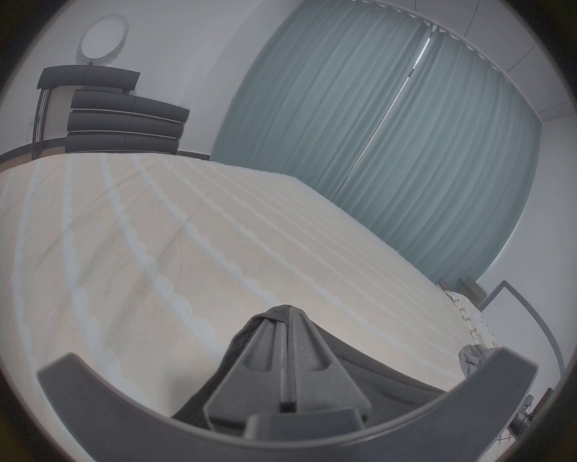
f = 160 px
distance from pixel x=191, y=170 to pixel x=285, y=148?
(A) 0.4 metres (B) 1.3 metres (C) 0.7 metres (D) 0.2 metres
(B)
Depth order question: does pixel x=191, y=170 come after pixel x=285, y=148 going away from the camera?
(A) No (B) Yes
(A)
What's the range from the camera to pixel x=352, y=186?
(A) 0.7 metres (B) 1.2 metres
(B)
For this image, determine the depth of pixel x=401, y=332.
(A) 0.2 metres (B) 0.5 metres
(A)
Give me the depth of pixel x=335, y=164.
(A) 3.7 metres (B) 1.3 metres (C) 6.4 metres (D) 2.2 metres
(B)
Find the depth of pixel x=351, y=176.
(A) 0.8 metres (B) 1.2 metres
(B)
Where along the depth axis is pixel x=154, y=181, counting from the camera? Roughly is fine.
0.2 metres
